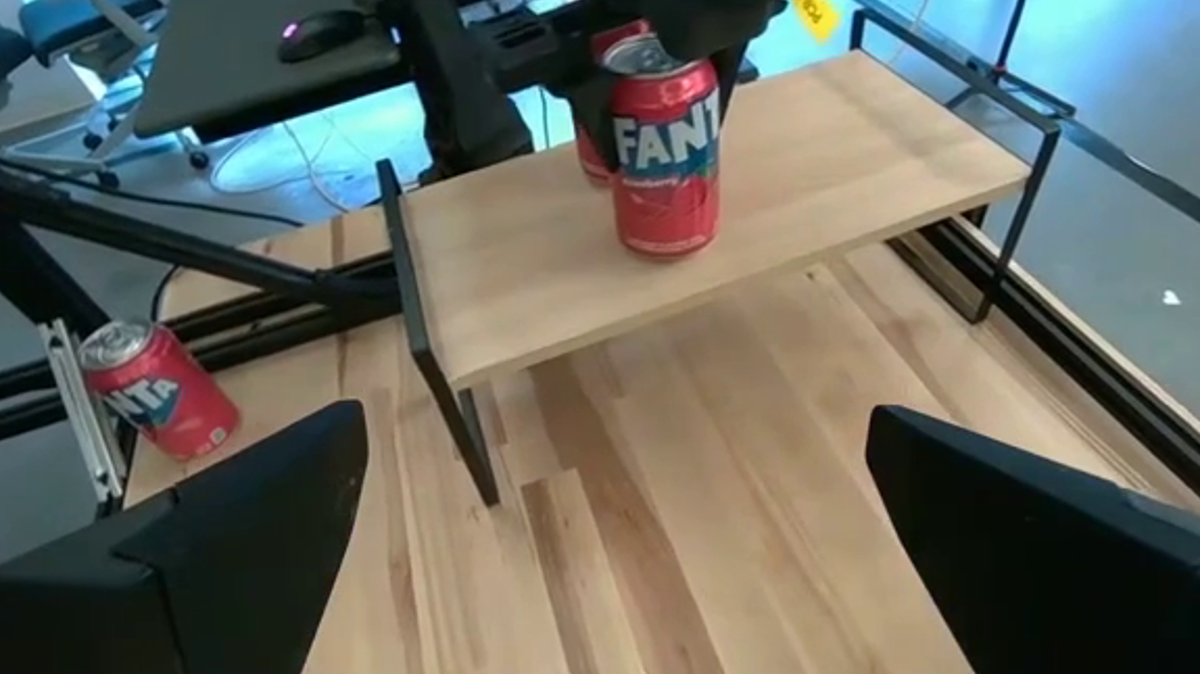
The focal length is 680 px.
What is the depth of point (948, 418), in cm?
48.5
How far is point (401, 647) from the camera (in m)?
0.437
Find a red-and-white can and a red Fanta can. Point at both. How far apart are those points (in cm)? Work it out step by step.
Red-and-white can: pixel (147, 376), depth ≈ 49.5 cm
Red Fanta can: pixel (602, 38), depth ≈ 35.2 cm
Gap in the image plane ≈ 37.9 cm
Depth gap = 49.5 − 35.2 = 14.3 cm
Total distance = √(gap in the image plane² + depth gap²) = √(37.9² + 14.3²) = 40.5 cm
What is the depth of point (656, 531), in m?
0.463
